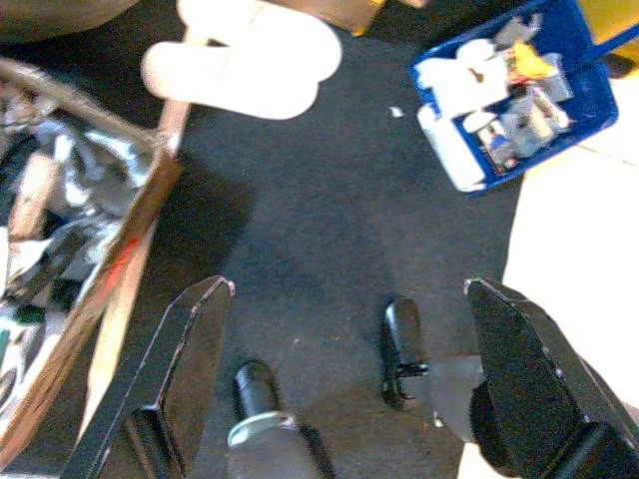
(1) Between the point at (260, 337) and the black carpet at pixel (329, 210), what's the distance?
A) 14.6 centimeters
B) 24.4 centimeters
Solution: B) 24.4 centimeters
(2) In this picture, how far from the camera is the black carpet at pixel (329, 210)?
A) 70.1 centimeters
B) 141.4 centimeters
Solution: A) 70.1 centimeters
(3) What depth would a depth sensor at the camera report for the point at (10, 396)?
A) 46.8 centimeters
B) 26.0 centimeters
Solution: A) 46.8 centimeters
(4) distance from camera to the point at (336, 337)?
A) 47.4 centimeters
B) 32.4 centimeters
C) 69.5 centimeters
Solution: C) 69.5 centimeters
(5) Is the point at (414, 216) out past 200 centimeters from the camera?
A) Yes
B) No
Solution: B) No
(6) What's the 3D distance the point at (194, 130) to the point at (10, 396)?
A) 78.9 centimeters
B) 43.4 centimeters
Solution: B) 43.4 centimeters
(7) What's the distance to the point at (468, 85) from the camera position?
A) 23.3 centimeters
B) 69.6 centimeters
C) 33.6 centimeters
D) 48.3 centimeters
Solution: B) 69.6 centimeters
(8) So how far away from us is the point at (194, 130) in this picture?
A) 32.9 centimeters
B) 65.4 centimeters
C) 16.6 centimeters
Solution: B) 65.4 centimeters
